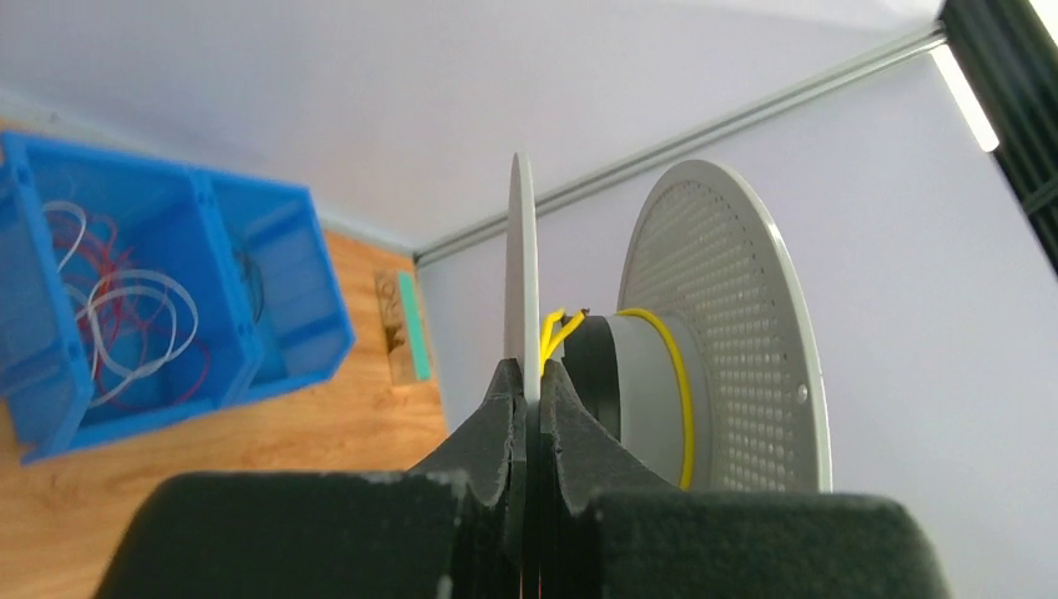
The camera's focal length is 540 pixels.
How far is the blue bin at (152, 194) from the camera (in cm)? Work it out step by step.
Physical size ≈ 24.3 cm
Edge pixels: (131, 156), (131, 434)
Size in the image = 434 - 156 = 278 px
Distance from the camera = focal length × physical size / size in the image = 540 × 24.3 / 278 = 47.2 cm
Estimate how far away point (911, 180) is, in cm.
80.9
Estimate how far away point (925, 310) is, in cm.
78.0
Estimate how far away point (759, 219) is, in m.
0.14
